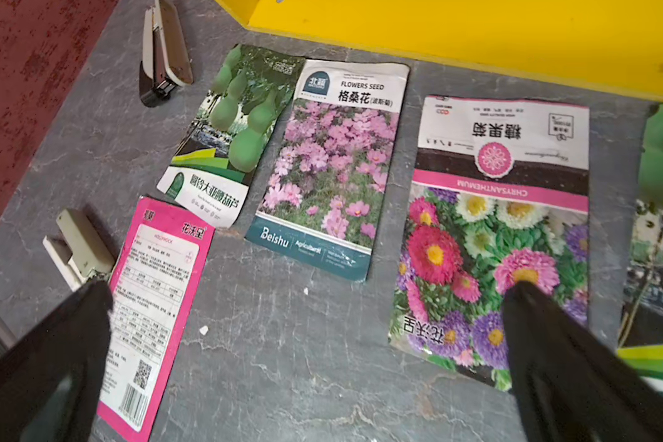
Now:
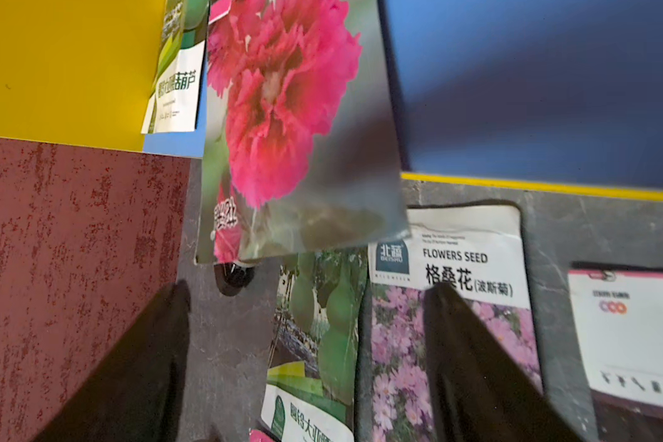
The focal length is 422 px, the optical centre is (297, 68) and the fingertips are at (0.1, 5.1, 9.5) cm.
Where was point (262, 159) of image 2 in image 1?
out of view
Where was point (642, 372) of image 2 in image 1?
[445, 138]
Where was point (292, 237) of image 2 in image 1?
out of view
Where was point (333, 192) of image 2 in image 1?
out of view
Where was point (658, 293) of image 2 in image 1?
[465, 106]
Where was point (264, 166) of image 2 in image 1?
out of view
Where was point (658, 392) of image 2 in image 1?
[449, 146]
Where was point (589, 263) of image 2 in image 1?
[437, 94]
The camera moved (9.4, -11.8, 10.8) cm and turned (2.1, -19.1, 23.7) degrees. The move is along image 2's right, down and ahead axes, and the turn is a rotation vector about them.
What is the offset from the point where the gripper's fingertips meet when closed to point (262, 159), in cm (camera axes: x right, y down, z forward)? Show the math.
Match in image 1: out of view, so can't triangulate
Estimated depth ≈ 13.9 cm
Right of the camera ≈ -1.2 cm
Down from the camera ≈ 2.8 cm
Offset = (right, down, depth) - fingertips = (-1.2, 2.8, 13.9) - (0.1, 5.1, 9.5) = (-1.3, -2.3, 4.4) cm
Between the fingers? no
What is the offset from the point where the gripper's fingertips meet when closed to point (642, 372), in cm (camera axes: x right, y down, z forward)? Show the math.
Match in image 1: (445, 138)
Lens distortion: small
Without the rotation = (445, 138) rotated by (-2.1, 19.1, -23.7) degrees = (653, 57)
Shift in y = 57 - 372 = -315 px
Pixels from centre = 57 - 68 = -11 px
Depth = (focal length * move down - pixels from centre * move ahead) / shift = (422 * (-11.8) - (-11) * 10.8) / (-315) = (-4979.6 - (-118.8)) / (-315) = -4860.8 / (-315) = 15.4 cm
Right of the camera ≈ 12.6 cm
Down from the camera ≈ 10.4 cm
Offset = (right, down, depth) - fingertips = (12.6, 10.4, 15.4) - (0.1, 5.1, 9.5) = (12.5, 5.3, 5.9) cm
Between the fingers? no
